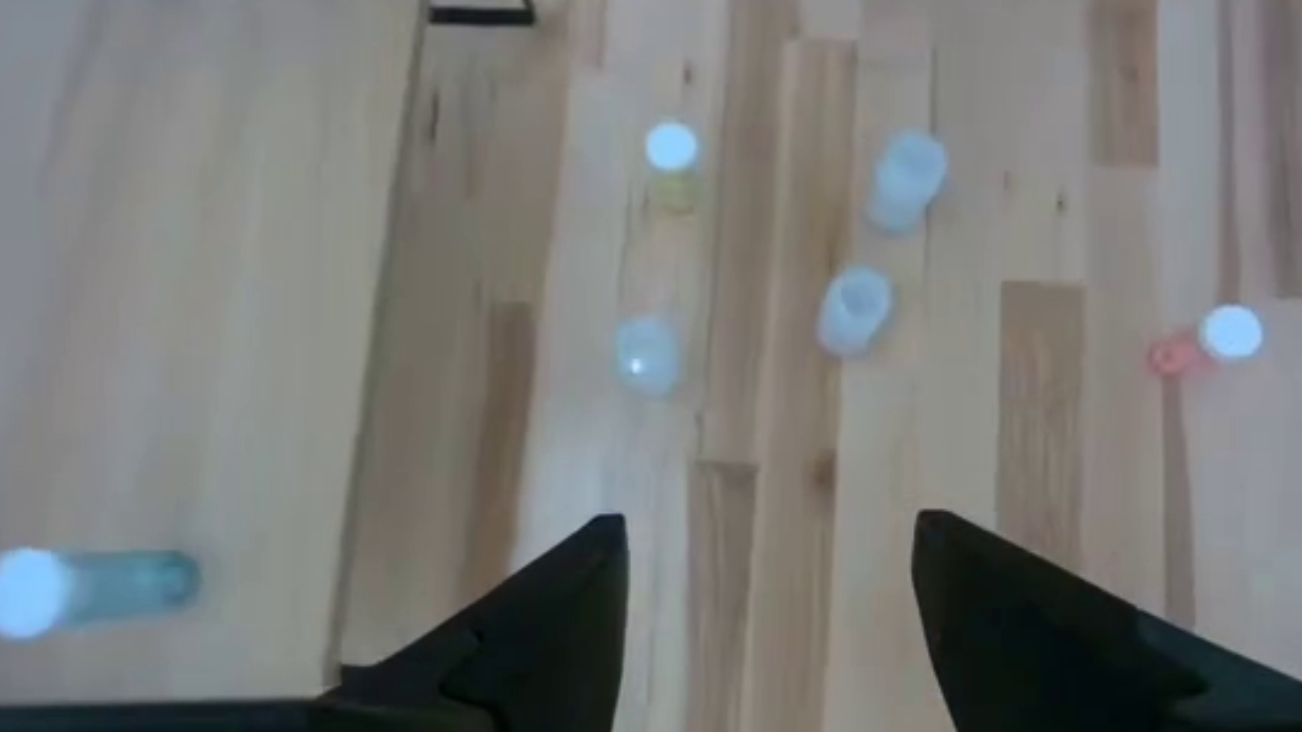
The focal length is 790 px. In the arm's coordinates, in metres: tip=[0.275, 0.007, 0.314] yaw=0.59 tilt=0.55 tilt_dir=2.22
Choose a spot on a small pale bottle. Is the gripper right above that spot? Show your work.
Small pale bottle: pixel (52, 590)
Spot straight below the gripper: (741, 571)
Offset right in the picture ≈ -0.213 m
Offset up in the picture ≈ -0.008 m
Picture right, in the arm's axes = (cos(yaw), sin(yaw)) = (cos(0.59), sin(0.59)) = (0.831, 0.556)
Picture up, in the arm's axes = (-sin(yaw), cos(yaw)) = (-0.556, 0.831)
Move = offset right × picture right + offset up × picture up = -0.213 × (0.831, 0.556) + (-0.008) × (-0.556, 0.831) = (-0.173, -0.125) m
New position = tip + move = (0.275, 0.007) + (-0.173, -0.125) = (0.102, -0.118) m
Distance to move = √((-0.173)² + (-0.125)²) = 0.213 m
Lined up (within 0.02 m)? 0.213 ≥ 0.02, so no
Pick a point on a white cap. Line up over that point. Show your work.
White cap: pixel (1232, 328)
Spot straight below the gripper: (741, 571)
Offset right in the picture ≈ 0.239 m
Offset up in the picture ≈ 0.116 m
Picture right, in the arm's axes = (cos(yaw), sin(yaw)) = (cos(0.59), sin(0.59)) = (0.831, 0.556)
Picture up, in the arm's axes = (-sin(yaw), cos(yaw)) = (-0.556, 0.831)
Move = offset right × picture right + offset up × picture up = 0.239 × (0.831, 0.556) + 0.116 × (-0.556, 0.831) = (0.134, 0.229) m
New position = tip + move = (0.275, 0.007) + (0.134, 0.229) = (0.409, 0.236) m
Distance to move = √(0.134² + 0.229²) = 0.265 m
Lined up already (within 0.02 m)? 0.265 ≥ 0.02, so no
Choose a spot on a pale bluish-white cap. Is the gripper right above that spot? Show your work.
Pale bluish-white cap: pixel (672, 146)
Spot straight below the gripper: (741, 571)
Offset right in the picture ≈ -0.035 m
Offset up in the picture ≈ 0.216 m
Picture right, in the arm's axes = (cos(yaw), sin(yaw)) = (cos(0.59), sin(0.59)) = (0.831, 0.556)
Picture up, in the arm's axes = (-sin(yaw), cos(yaw)) = (-0.556, 0.831)
Move = offset right × picture right + offset up × picture up = -0.035 × (0.831, 0.556) + 0.216 × (-0.556, 0.831) = (-0.149, 0.160) m
New position = tip + move = (0.275, 0.007) + (-0.149, 0.160) = (0.126, 0.167) m
Distance to move = √((-0.149)² + 0.160²) = 0.219 m
Lined up (within 0.02 m)? 0.219 ≥ 0.02, so no
